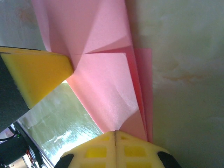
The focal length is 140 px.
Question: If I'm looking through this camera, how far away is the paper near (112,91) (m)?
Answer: About 0.083 metres

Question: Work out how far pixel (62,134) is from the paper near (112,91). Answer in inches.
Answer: About 5.0 inches

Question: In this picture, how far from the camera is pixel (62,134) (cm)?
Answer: About 17.4 centimetres

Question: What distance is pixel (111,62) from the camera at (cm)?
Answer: About 7.5 centimetres

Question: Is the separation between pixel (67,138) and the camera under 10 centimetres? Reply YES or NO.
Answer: NO

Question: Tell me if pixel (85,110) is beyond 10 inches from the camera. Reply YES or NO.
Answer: NO

